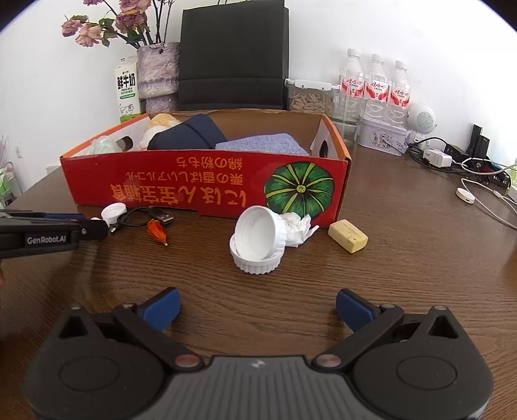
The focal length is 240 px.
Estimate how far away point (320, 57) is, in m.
0.467
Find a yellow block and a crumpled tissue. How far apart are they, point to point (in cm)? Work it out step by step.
Yellow block: at (347, 235), depth: about 19.9 cm
Crumpled tissue: at (297, 226), depth: about 19.5 cm
Gap in the image plane: about 4.6 cm
Depth gap = 19.9 - 19.5 = 0.4 cm
Distance = sqrt(gap in the image plane^2 + depth gap^2) = sqrt(4.6^2 + 0.4^2) = 4.6 cm
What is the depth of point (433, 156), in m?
0.420
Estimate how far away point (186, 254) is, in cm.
19.3
